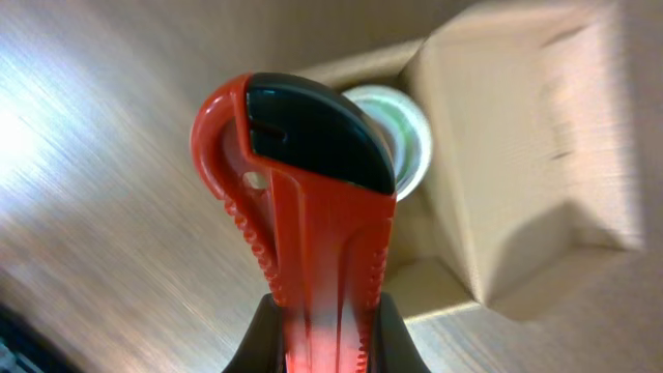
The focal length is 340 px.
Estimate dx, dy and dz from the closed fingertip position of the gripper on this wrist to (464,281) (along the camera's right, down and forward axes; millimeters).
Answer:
(119, 49, 198)

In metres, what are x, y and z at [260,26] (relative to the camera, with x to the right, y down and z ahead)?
(-0.070, -0.164, 0.347)

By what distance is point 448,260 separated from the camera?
337 millimetres

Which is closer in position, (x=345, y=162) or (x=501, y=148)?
(x=345, y=162)

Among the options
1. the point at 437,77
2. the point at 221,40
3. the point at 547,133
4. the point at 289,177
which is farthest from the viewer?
the point at 221,40

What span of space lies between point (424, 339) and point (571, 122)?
10.64 inches

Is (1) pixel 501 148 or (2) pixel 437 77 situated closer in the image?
(2) pixel 437 77

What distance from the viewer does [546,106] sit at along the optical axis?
12.76 inches

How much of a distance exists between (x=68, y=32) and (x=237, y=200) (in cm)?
41.5

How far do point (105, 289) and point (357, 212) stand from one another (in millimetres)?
417

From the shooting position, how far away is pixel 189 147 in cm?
35.7

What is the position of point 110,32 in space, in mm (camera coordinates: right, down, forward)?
(-229, -160, 350)

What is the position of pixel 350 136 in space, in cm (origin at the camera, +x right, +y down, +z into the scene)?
(0.4, -0.9, 6.3)

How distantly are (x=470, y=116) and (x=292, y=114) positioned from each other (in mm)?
267

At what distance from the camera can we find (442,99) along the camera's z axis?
0.912ft

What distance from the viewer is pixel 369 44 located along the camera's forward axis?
34.6 centimetres

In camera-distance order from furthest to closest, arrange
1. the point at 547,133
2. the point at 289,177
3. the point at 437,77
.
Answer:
1. the point at 547,133
2. the point at 437,77
3. the point at 289,177

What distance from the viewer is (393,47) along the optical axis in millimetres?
346

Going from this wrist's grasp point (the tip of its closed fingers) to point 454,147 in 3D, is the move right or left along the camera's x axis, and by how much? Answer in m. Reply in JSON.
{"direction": "right", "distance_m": 0.106}

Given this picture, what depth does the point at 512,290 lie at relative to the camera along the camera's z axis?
29.7 cm

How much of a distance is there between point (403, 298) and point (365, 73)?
20.6cm

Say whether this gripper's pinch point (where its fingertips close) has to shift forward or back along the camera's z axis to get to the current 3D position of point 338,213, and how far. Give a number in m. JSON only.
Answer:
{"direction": "back", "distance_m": 0.029}

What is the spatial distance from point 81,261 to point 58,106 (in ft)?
0.563

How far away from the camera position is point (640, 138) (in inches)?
13.71

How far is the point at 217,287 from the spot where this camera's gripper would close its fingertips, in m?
0.312

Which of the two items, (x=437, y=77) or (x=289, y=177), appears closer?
(x=289, y=177)

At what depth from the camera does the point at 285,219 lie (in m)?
0.067
